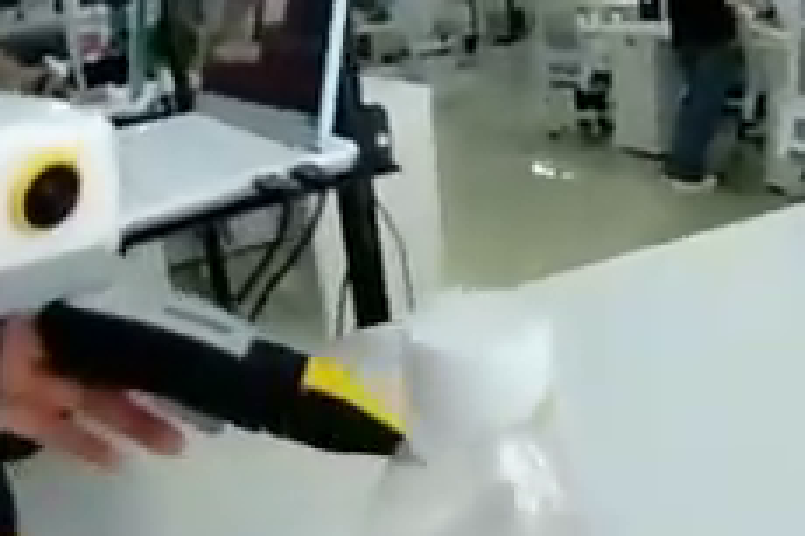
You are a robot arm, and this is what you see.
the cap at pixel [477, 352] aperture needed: 3 centimetres
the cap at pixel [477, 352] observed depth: 14 centimetres
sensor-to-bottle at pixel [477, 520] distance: 15 centimetres
